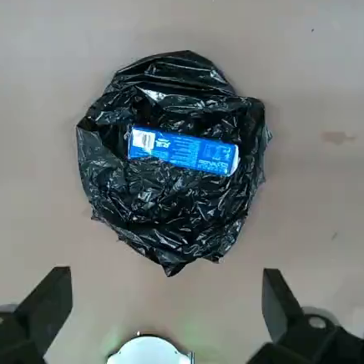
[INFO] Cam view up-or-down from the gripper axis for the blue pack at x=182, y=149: Up.
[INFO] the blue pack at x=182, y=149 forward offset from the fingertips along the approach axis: 386 mm.
